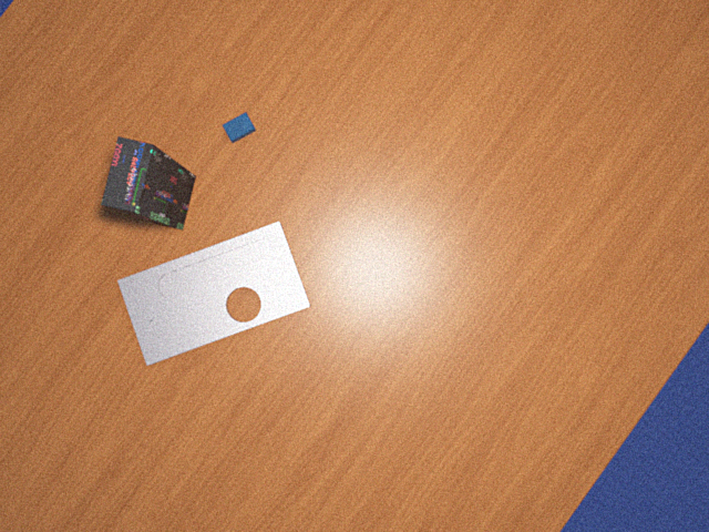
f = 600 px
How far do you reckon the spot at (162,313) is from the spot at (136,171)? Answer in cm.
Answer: About 19.6 cm.
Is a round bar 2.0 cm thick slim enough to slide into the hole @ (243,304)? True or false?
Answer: True.
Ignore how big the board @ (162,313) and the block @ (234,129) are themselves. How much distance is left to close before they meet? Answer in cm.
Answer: About 10.7 cm.
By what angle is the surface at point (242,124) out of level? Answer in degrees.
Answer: About 0°.
